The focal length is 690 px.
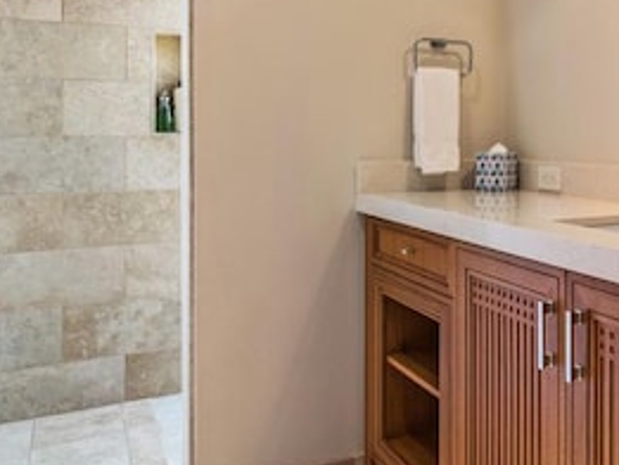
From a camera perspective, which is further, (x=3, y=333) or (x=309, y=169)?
(x=3, y=333)

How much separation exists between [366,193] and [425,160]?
0.73ft

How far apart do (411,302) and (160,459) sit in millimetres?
1299

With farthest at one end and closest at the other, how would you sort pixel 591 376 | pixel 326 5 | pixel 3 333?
pixel 3 333, pixel 326 5, pixel 591 376

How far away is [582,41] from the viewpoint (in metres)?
1.99

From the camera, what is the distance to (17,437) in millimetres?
3161

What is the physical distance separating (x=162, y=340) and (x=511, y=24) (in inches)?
84.8

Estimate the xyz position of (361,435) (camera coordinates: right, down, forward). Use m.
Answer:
(0.19, 0.65, 2.40)

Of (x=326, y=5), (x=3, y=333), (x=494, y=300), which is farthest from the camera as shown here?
(x=3, y=333)

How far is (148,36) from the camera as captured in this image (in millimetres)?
3308

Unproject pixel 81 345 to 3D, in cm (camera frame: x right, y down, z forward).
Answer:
(-94, 46, 339)

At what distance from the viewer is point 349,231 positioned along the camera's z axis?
2.30 metres

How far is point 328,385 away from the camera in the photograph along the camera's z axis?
7.71ft

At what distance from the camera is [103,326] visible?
341 cm

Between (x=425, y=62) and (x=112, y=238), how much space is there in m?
1.75

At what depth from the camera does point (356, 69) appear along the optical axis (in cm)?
222

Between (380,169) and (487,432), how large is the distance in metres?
0.94

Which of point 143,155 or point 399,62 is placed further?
point 143,155

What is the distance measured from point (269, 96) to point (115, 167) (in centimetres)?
140

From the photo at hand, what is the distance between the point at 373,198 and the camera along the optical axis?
218cm

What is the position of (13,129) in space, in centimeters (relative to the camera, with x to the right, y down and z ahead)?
(-121, -46, 322)

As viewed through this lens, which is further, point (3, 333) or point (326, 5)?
point (3, 333)

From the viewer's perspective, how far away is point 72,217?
10.9 ft
